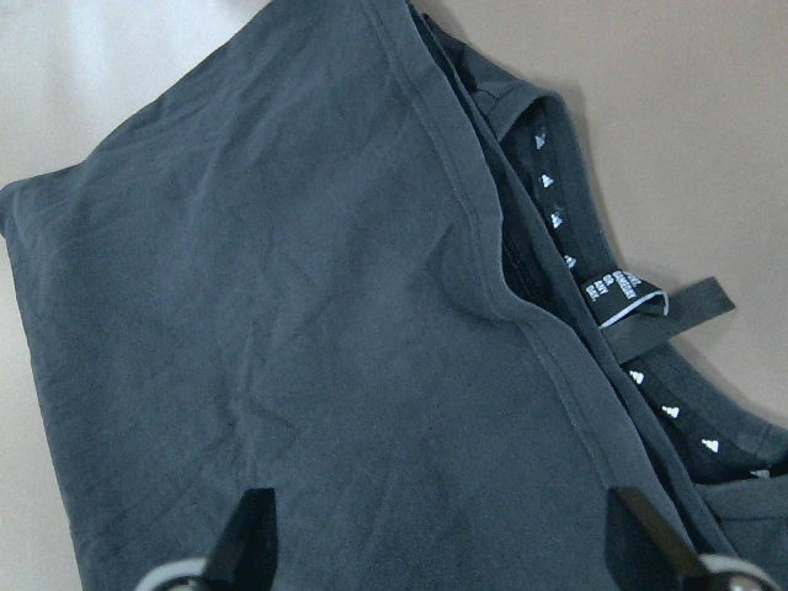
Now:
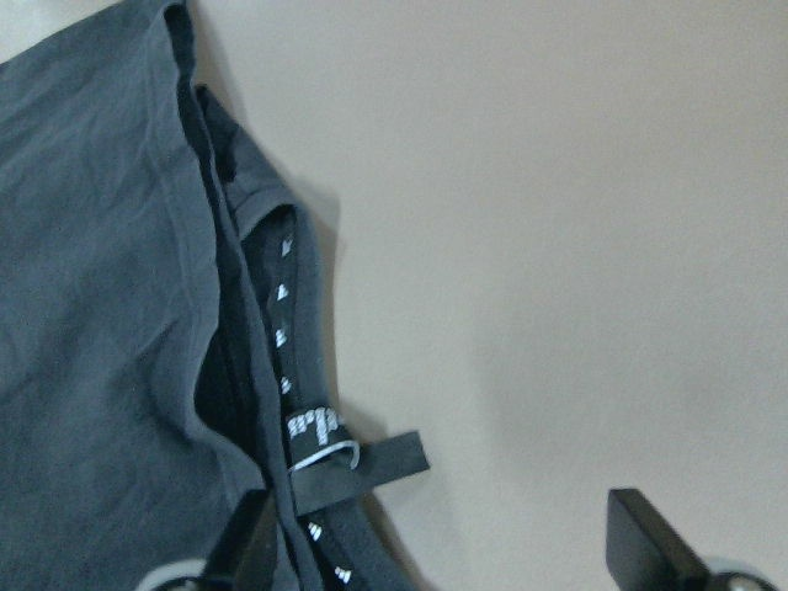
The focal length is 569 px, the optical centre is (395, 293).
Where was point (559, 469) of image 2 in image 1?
out of view
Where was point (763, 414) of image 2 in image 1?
out of view
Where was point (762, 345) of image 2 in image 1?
out of view
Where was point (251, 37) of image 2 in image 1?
out of view
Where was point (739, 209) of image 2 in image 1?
out of view
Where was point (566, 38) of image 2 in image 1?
out of view
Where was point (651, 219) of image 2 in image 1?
out of view
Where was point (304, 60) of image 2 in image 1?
out of view
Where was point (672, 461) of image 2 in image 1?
out of view
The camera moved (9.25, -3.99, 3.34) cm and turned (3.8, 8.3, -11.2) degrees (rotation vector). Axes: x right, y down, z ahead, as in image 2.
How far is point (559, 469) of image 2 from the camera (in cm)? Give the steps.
Same point in image 1: out of view, so can't triangulate
Depth by eye ≈ 20.6 cm
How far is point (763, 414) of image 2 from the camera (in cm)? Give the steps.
Same point in image 1: out of view, so can't triangulate
Depth by eye ≈ 19.9 cm
